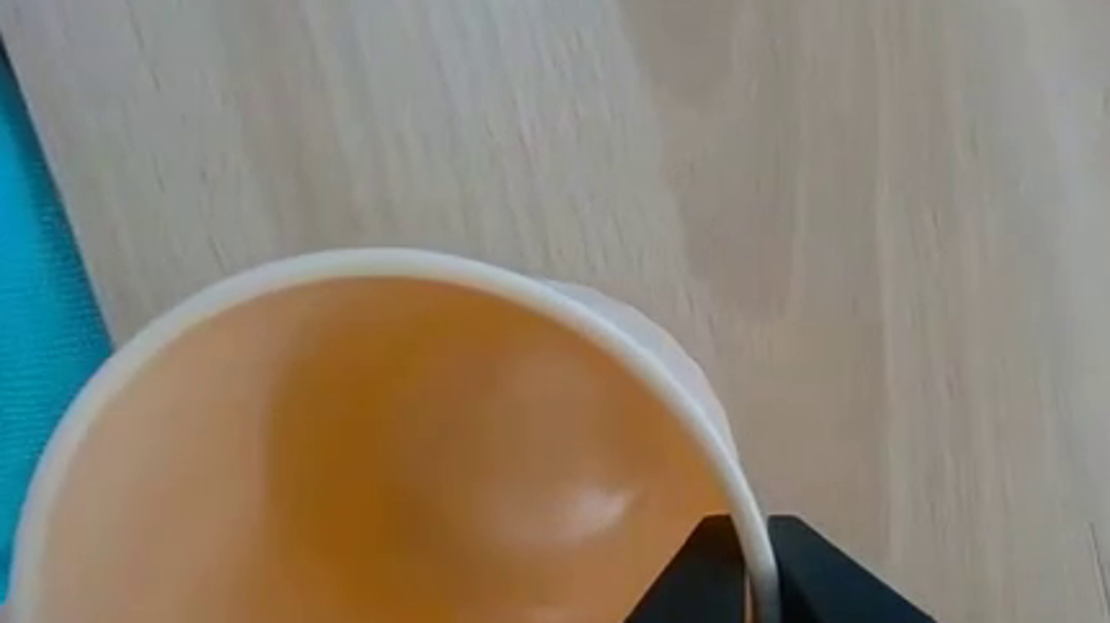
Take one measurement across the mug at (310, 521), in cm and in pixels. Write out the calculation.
Real size ≈ 7.6 cm
Edges: (18, 528), (759, 511)
Size in the image = √((759 - 18)² + (528 - 511)²) = 741 px
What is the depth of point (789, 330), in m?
0.182
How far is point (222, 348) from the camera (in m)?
0.091
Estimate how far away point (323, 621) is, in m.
0.120
